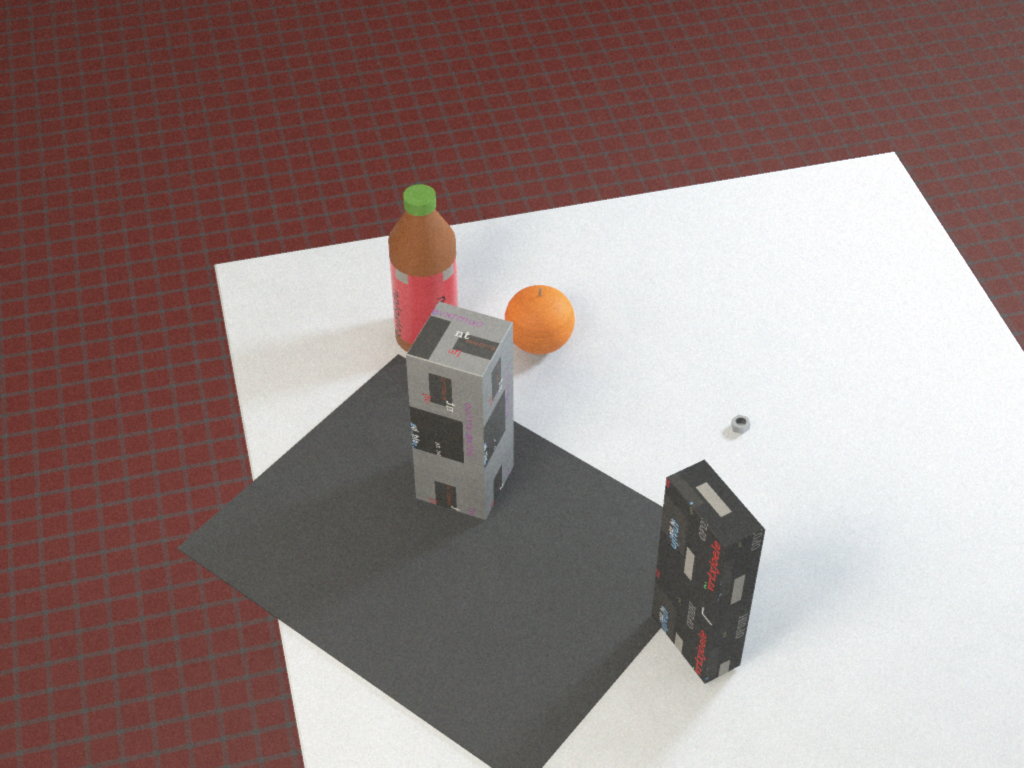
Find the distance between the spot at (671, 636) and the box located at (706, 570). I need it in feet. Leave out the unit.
0.4
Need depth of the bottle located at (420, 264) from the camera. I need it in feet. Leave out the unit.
5.0
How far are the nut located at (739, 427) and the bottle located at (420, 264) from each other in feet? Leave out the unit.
1.1
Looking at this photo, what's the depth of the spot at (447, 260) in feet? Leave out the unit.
5.0
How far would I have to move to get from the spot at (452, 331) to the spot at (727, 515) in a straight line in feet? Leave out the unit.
0.9
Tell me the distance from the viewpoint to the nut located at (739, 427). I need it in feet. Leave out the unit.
5.0
